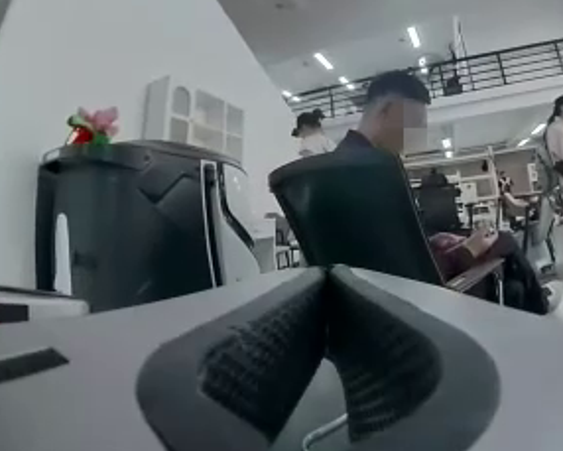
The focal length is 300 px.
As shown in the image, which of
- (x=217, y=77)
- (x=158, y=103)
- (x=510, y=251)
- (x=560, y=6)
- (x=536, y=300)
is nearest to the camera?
(x=510, y=251)

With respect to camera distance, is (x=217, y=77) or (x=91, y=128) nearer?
(x=91, y=128)

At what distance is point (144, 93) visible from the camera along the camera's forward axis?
83.55 inches

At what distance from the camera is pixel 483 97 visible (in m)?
4.452

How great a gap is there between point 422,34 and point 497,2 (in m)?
1.803

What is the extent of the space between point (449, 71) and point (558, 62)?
226.0cm

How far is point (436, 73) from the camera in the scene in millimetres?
5111

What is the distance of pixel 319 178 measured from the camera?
72.6 cm

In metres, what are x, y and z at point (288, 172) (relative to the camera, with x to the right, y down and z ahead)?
(0.017, -0.142, 0.810)

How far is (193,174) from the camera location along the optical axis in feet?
3.209

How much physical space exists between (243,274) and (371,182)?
0.712 meters

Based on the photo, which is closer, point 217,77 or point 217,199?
point 217,199

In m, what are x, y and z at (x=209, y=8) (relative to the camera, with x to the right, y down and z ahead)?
(-0.865, -2.224, 2.592)

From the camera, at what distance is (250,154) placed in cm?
326.6

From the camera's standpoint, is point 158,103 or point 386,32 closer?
point 158,103

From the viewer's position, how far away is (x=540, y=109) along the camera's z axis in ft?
13.462

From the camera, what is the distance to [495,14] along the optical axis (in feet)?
13.052

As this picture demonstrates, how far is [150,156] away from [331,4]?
260.25 inches

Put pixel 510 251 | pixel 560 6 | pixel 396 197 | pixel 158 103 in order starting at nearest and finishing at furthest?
pixel 396 197 < pixel 510 251 < pixel 158 103 < pixel 560 6

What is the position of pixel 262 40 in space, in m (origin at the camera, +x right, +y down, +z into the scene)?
(-0.566, -4.264, 6.078)

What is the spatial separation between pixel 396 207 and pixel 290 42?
264.70 inches

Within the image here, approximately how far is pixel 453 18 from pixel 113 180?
6838 millimetres

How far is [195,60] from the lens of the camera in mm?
2515
